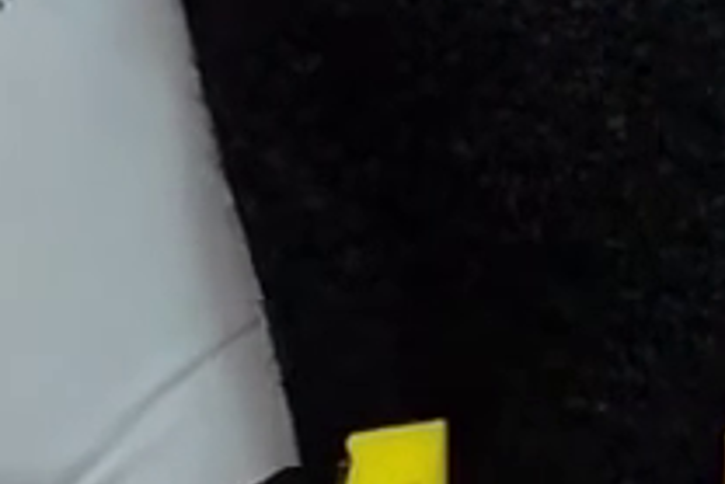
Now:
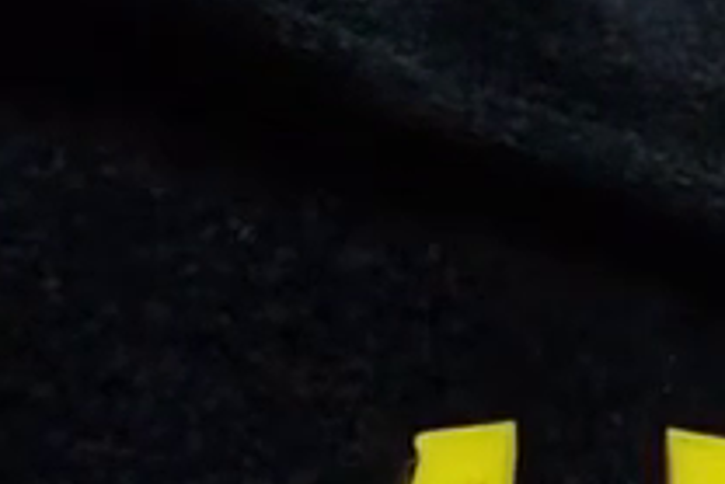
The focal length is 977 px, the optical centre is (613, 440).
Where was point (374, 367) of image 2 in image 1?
out of view
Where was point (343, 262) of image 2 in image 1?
out of view
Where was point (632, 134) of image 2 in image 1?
out of view
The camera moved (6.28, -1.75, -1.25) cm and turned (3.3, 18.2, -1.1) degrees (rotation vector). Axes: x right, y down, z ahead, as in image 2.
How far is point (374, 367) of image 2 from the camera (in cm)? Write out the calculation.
In image 1: out of view, so can't triangulate
Estimated depth ≈ 22.0 cm
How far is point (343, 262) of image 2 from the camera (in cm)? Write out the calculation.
In image 1: out of view, so can't triangulate
Estimated depth ≈ 21.7 cm
